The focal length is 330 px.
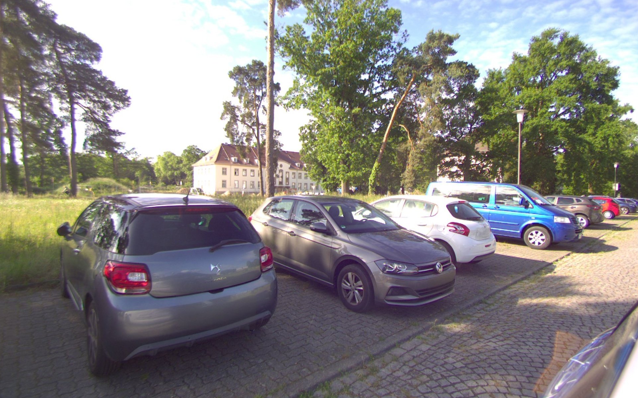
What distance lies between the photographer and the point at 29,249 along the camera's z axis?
20.4ft

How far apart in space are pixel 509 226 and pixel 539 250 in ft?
4.18

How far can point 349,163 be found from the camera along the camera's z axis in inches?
1741

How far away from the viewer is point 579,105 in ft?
154

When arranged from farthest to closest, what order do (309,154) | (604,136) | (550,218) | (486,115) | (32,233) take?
1. (309,154)
2. (486,115)
3. (604,136)
4. (550,218)
5. (32,233)

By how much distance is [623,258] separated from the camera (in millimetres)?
8103

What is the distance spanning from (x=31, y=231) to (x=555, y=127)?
57.1 metres

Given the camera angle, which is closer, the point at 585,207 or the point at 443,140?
the point at 585,207

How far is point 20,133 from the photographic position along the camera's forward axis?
110 feet

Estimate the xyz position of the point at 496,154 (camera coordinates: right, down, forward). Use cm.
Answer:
(2504, -598, 4681)

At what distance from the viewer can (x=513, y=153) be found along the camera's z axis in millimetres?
55114

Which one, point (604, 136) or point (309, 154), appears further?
point (309, 154)

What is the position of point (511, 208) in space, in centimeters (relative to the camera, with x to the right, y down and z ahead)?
(604, 28, 1043)

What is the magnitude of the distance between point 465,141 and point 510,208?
35.8 m

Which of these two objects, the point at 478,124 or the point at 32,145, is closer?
the point at 32,145

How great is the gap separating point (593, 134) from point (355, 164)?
34947 millimetres

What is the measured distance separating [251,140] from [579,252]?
162 ft

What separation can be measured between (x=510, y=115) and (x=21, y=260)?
51.0 m

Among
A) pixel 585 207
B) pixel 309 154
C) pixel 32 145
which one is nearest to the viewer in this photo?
pixel 585 207

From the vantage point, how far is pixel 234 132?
52.9 meters

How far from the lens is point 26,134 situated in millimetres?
40108

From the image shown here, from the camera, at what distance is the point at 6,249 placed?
602 centimetres

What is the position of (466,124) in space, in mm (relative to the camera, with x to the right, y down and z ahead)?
(21306, -10397, 47991)
